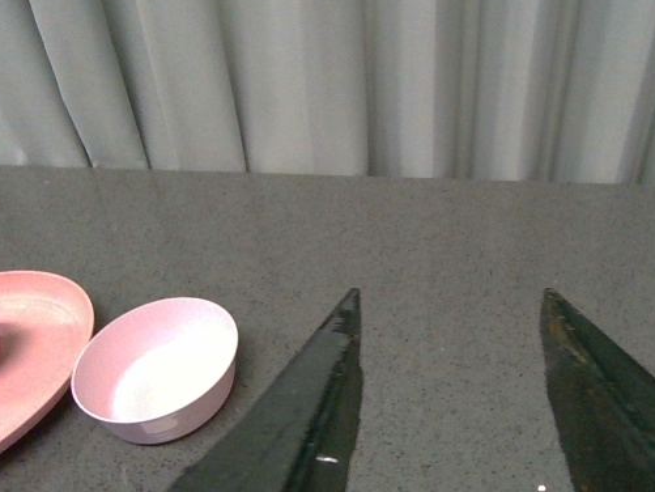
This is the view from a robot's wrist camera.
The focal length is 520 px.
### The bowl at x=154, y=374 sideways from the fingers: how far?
Roughly 8.3 in left.

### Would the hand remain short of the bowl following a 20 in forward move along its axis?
no

